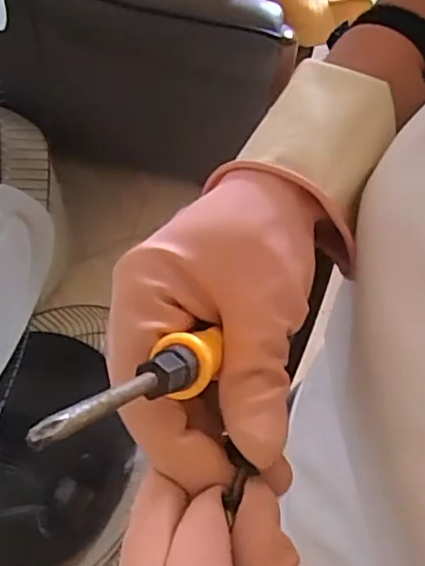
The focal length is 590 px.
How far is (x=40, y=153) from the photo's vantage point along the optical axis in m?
1.219

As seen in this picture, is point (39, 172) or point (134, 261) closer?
point (134, 261)

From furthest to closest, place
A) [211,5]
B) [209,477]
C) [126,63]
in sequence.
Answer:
[126,63], [211,5], [209,477]

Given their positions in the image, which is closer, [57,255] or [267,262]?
[267,262]

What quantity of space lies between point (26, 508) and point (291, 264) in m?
0.727

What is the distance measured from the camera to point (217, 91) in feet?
3.459

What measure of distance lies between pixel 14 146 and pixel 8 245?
0.721 m

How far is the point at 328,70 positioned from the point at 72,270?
116.8 cm

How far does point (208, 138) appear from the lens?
122.1 cm

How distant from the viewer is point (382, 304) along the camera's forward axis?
0.715 ft

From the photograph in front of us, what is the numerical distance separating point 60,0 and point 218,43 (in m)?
0.245

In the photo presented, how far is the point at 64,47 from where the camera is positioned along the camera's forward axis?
94.4 centimetres

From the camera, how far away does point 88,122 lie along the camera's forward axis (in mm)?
1186

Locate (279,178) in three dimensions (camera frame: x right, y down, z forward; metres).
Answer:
(0.026, -0.041, 0.225)

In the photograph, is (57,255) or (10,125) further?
(57,255)

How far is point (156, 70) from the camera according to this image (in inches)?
39.22

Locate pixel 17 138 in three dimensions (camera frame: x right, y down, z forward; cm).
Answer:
(-39.5, -29.4, 118.9)

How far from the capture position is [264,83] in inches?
40.20

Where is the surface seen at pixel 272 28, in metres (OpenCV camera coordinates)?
(0.096, -0.406, 0.900)

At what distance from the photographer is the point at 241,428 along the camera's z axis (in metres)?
0.194

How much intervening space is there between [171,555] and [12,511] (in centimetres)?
71.0

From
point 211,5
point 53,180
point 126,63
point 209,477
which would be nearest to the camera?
point 209,477

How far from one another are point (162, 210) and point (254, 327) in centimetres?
125.8
